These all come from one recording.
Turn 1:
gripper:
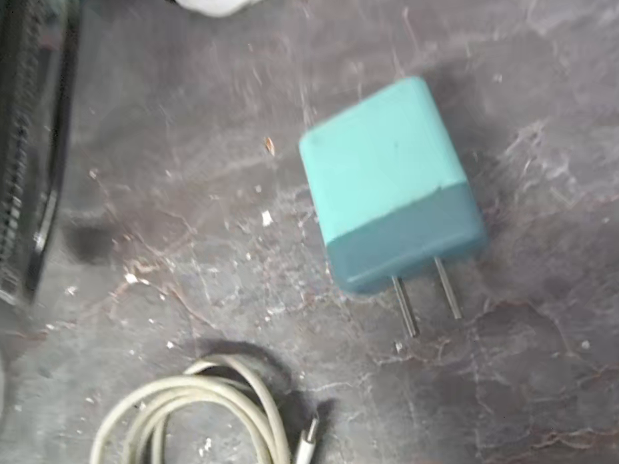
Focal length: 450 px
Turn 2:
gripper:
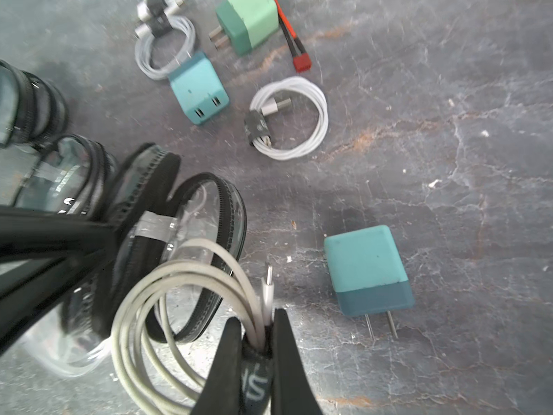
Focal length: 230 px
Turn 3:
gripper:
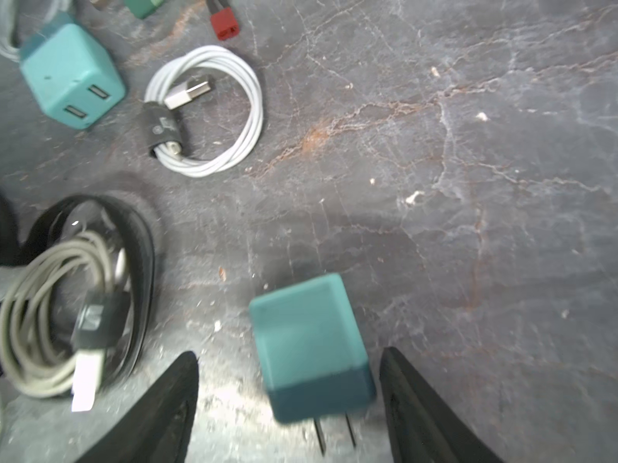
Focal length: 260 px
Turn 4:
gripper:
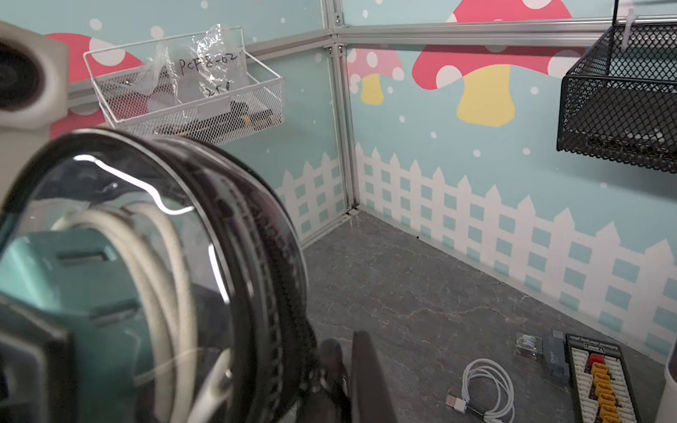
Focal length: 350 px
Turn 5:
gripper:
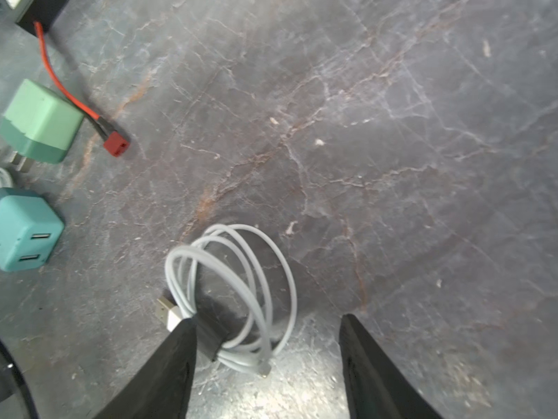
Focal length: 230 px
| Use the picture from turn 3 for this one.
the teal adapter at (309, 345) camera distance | 10.1 centimetres |
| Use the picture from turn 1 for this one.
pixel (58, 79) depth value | 16.5 centimetres |
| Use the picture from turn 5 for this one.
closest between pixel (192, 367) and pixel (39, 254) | Pixel (192, 367) |
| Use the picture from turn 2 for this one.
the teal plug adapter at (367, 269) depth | 15.0 centimetres |
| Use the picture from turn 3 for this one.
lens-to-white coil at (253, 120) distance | 13.1 centimetres |
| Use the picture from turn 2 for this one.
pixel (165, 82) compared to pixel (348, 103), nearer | Pixel (348, 103) |
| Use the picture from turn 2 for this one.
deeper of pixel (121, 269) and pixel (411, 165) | Pixel (411, 165) |
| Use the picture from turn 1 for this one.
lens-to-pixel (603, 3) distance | 12.5 centimetres |
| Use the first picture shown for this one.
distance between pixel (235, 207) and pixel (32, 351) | 11.6 centimetres |
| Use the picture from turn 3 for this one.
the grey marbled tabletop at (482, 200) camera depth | 12.5 centimetres |
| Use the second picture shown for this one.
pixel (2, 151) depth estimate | 25.4 centimetres |
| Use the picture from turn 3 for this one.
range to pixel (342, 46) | 13.9 centimetres |
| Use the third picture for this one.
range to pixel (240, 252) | 13.4 centimetres |
